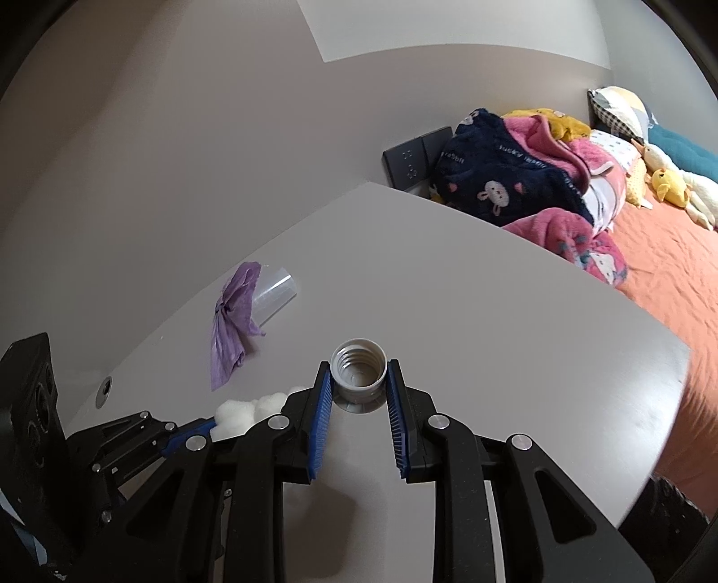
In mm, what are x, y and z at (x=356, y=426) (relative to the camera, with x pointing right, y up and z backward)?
(-3, -83, -172)

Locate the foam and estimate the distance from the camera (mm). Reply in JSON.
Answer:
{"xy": [247, 411], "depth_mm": 142}

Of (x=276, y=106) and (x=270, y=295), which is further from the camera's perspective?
(x=276, y=106)

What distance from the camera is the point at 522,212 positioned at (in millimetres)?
338

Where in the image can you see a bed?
[664,269]

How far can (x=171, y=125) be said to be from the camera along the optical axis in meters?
0.229

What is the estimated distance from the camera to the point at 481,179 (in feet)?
1.209

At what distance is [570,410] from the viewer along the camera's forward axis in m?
0.127

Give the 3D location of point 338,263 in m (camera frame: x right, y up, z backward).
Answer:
(-0.024, 0.043, -0.299)

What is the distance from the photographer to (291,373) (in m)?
0.219

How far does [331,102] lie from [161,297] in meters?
0.382

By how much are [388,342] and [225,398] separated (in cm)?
15.7

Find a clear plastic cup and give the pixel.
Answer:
[276,292]

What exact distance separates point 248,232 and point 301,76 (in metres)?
0.242

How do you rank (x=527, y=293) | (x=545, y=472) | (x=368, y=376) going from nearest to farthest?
(x=545, y=472) → (x=368, y=376) → (x=527, y=293)

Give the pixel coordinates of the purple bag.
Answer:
(234,323)

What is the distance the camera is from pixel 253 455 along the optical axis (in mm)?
62

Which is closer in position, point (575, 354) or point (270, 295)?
point (575, 354)

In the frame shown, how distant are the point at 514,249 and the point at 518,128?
290 millimetres

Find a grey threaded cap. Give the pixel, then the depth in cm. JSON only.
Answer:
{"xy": [359, 359], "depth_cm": 12.1}

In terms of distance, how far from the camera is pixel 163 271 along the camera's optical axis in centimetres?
32.1

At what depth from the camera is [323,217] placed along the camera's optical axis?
0.386 metres
